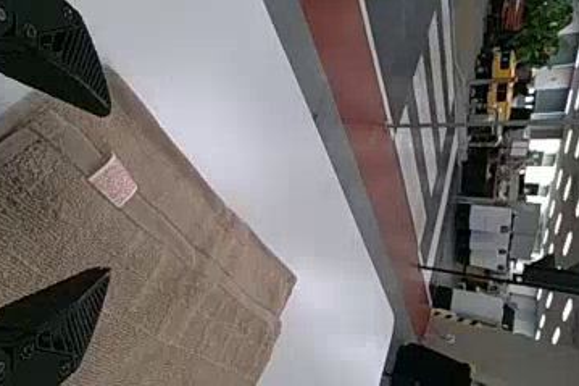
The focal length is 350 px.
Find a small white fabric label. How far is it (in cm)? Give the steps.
Position in the image: (112, 180)
Edges: (102, 167), (130, 196)
Size in pixels = √((130 − 102)² + (196 − 167)²) = 40 px
Actual size ≈ 2.6 cm
Depth = focal length × actual size ÷ size in pixels = 350 × 2.6 ÷ 40 = 22.8 cm
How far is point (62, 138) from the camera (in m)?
0.19
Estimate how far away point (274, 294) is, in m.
0.38
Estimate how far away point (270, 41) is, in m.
0.34
